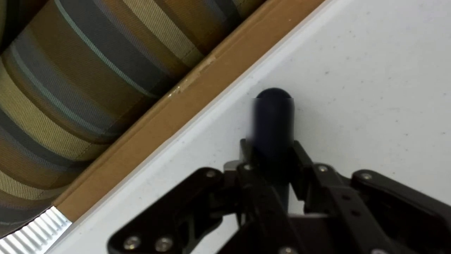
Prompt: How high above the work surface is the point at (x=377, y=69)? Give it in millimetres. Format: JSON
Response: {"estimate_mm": 0}

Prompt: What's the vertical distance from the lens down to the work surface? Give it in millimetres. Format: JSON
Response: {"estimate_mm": 163}

